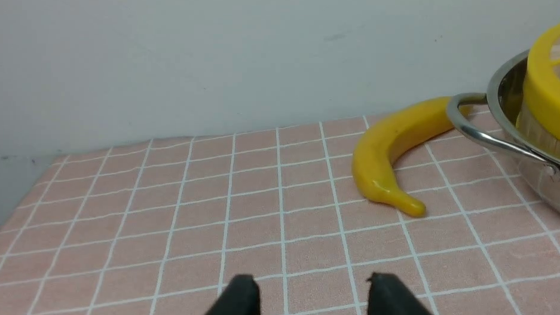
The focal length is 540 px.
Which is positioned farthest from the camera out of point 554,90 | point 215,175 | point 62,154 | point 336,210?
point 62,154

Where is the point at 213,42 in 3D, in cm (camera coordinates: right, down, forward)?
(-6.6, -11.6, 55.1)

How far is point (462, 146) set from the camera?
49.0 centimetres

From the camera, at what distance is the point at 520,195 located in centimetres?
41.3

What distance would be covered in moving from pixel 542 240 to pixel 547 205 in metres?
0.042

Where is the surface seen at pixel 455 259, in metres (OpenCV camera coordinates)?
(0.121, 0.070, 0.365)

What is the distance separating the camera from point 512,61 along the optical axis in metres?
0.453

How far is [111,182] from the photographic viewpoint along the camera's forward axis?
21.45 inches

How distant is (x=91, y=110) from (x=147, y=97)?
2.54 inches

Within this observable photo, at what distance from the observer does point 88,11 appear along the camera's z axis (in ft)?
1.763

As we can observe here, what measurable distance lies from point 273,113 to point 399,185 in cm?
19.1

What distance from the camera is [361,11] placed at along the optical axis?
1.736 feet

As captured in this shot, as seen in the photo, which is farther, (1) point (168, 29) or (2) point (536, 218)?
(1) point (168, 29)

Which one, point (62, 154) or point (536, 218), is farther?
point (62, 154)

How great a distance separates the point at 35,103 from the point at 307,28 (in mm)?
300

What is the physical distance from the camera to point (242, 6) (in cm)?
53.1

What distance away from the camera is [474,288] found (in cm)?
34.0

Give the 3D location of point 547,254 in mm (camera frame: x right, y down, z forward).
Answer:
(179, 65, 354)

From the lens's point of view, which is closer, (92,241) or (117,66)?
(92,241)

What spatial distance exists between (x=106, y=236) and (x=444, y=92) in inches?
14.47

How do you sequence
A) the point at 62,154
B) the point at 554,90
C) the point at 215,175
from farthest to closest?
the point at 62,154, the point at 215,175, the point at 554,90

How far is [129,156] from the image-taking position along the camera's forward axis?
586 millimetres

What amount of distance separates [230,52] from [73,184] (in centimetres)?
20.6
